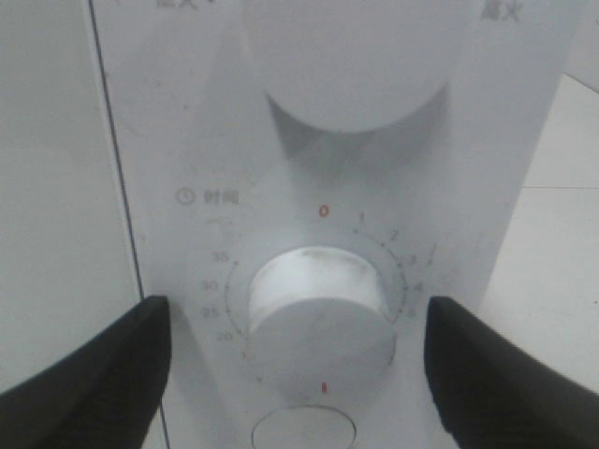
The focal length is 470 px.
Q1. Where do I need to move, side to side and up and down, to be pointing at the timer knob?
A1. right 0.4 centimeters; up 1.5 centimeters

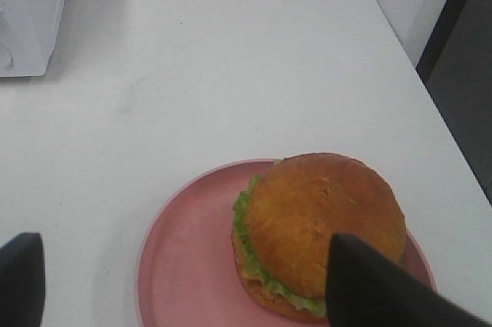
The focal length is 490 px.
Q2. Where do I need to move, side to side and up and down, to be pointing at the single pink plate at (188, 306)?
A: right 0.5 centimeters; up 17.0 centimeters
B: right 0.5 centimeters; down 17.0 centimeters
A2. B

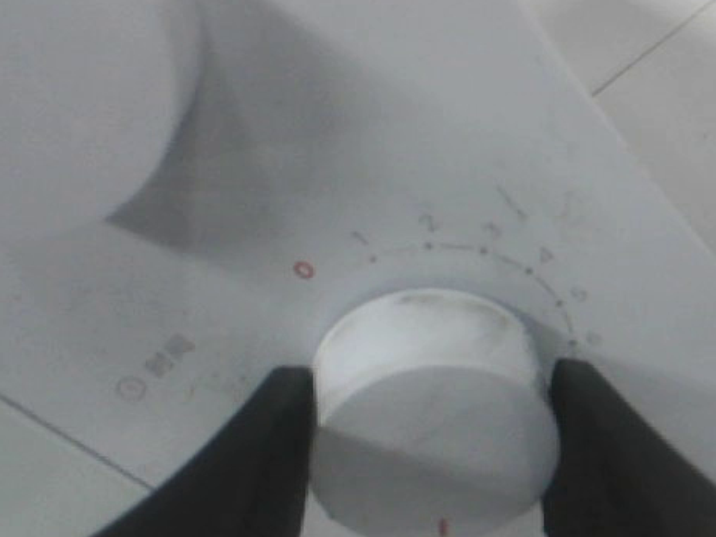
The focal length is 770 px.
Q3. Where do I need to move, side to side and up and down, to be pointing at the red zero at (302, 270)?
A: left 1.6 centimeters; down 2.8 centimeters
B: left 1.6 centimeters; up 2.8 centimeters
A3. B

